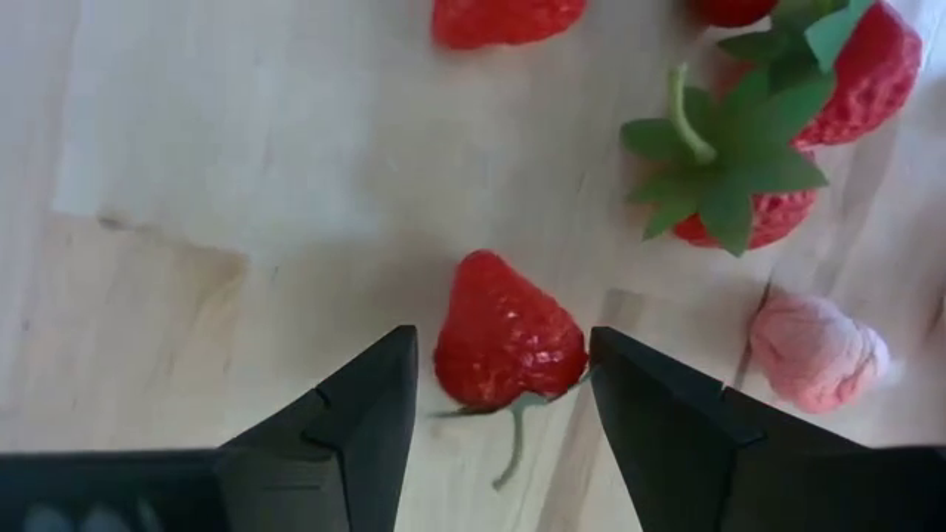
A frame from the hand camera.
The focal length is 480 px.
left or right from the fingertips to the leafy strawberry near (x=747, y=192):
Right
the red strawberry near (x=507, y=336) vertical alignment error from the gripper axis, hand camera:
10 millimeters up
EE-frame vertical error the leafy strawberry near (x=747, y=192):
35 millimeters up
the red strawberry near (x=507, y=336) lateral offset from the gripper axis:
3 millimeters left
